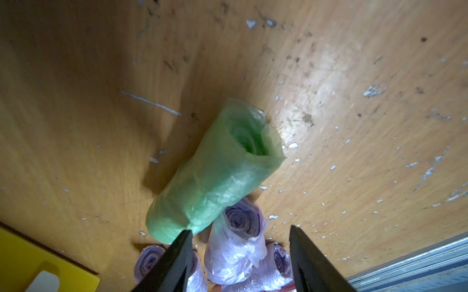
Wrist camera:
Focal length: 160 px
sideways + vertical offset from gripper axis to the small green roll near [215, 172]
left by 1.1 cm and up by 4.2 cm
